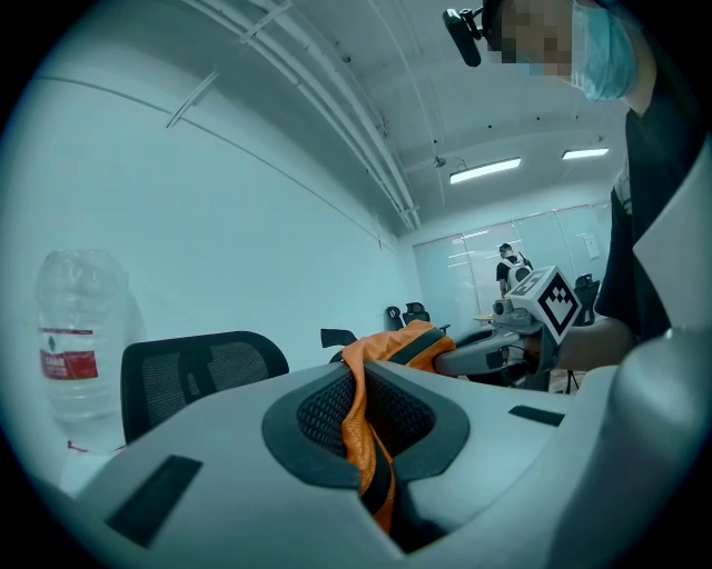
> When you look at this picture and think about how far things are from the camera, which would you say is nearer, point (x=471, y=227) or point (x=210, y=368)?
point (x=210, y=368)
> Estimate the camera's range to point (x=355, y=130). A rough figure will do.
approximately 4 ft
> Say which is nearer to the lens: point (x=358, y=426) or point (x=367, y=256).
point (x=358, y=426)
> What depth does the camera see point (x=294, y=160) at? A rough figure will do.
approximately 4 ft
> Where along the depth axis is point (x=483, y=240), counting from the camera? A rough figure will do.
approximately 10 ft
